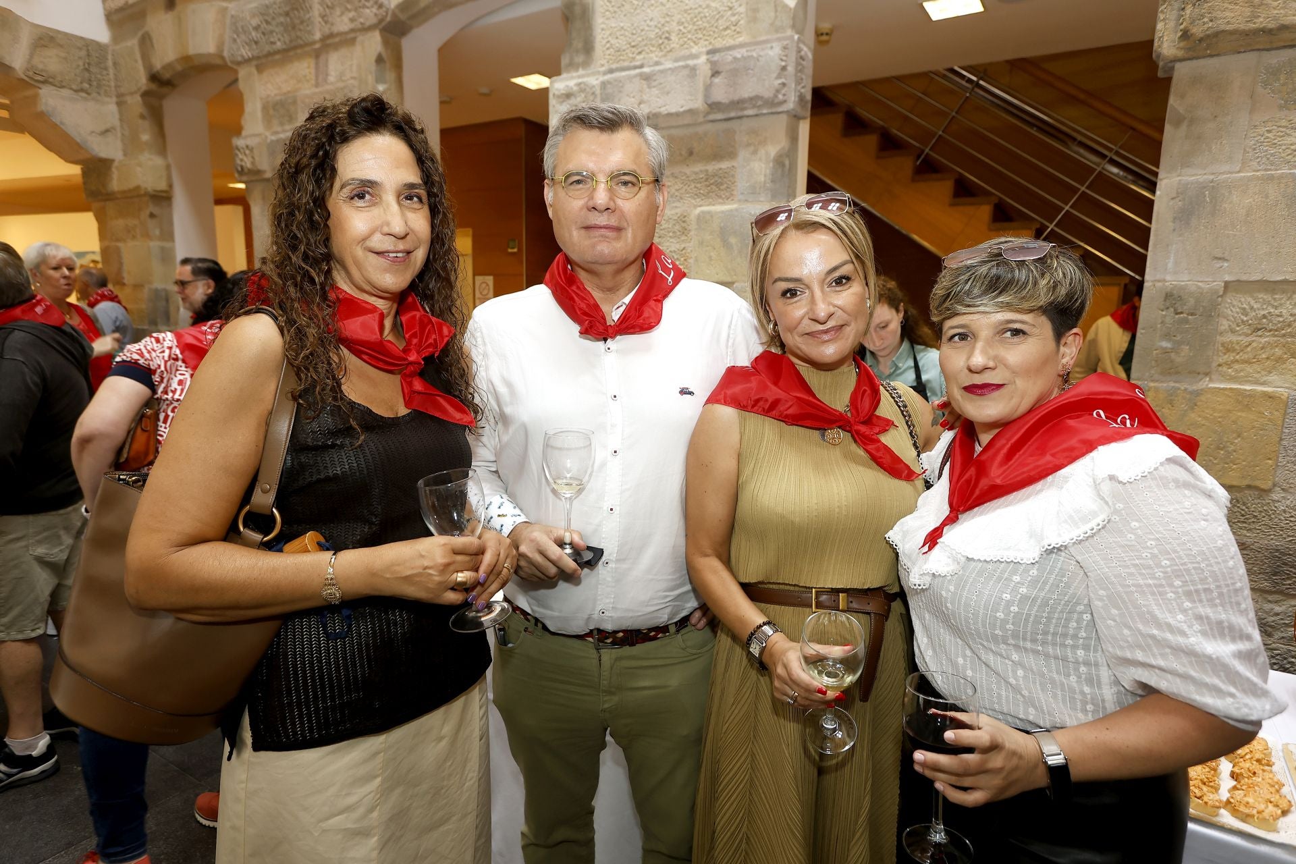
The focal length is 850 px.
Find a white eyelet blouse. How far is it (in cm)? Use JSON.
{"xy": [1089, 592], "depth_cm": 84.1}
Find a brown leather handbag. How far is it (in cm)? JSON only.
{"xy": [158, 646], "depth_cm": 89.1}
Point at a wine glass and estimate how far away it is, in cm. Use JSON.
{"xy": [459, 521], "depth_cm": 92.8}
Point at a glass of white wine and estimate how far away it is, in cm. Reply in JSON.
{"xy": [832, 673], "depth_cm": 92.2}
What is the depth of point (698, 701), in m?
1.229
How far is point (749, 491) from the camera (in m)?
1.120
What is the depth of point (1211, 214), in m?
1.660
